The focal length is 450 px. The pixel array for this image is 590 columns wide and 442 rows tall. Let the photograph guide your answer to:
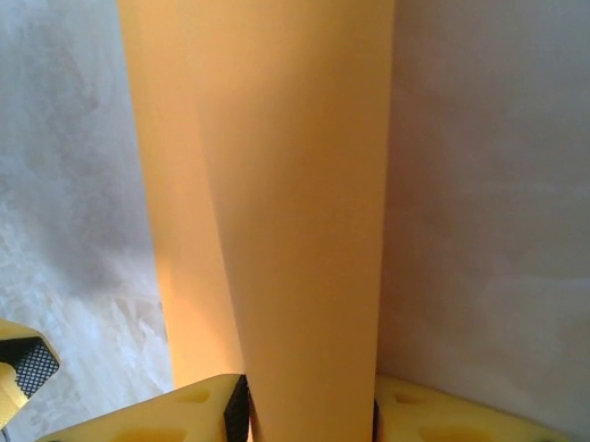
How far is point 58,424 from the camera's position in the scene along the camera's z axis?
32.9 centimetres

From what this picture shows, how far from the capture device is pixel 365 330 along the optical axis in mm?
72

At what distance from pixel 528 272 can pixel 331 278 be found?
0.029 m

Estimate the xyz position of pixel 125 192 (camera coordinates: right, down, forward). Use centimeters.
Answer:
(-5.3, -0.9, 14.1)

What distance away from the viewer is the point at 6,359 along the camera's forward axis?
5.67 inches

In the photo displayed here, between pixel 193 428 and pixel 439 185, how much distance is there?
5.3 centimetres

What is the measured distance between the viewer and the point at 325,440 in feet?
0.254

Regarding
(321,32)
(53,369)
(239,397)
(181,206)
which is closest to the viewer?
(321,32)

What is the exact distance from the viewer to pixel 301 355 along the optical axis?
7.5 cm

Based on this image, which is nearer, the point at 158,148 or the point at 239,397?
the point at 239,397

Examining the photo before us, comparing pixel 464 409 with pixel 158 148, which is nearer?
pixel 464 409

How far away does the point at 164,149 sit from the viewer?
0.115m

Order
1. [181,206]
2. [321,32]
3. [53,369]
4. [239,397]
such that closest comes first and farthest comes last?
1. [321,32]
2. [239,397]
3. [181,206]
4. [53,369]

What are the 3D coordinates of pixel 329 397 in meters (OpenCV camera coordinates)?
(0.006, 0.030, 0.075)

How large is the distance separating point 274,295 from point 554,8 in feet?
0.182

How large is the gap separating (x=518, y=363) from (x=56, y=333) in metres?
0.254

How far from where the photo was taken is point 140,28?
108mm

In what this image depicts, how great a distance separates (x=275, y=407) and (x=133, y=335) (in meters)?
0.110

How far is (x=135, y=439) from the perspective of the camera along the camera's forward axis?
70 mm

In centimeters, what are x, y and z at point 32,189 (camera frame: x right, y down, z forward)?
(-11.9, -1.4, 20.3)

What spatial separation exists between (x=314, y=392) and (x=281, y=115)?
46mm

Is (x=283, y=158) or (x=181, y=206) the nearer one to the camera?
(x=283, y=158)

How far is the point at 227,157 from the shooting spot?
0.074 meters
